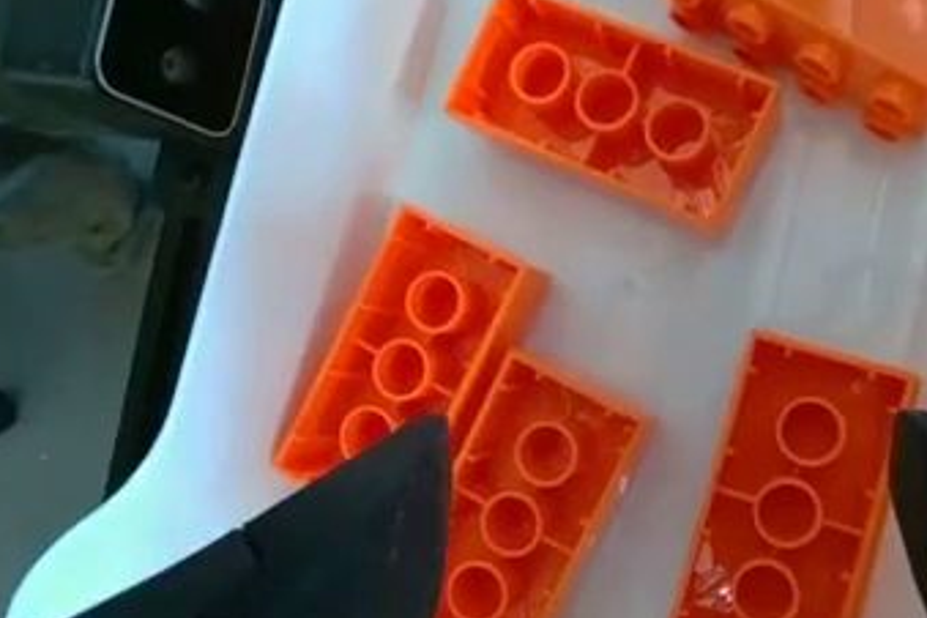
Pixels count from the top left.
What is the depth gap between the gripper fingertips and the red blocks at column 608, row 99, along the approach direction only? Round it. Tell me briefly.
Answer:
10 cm in the pointing direction.
To line the hand up with the red blocks at column 608, row 99, how far left or right, and how far up or down? Round it. Tell me briefly.
Answer:
Jog 1 cm left and 3 cm up.
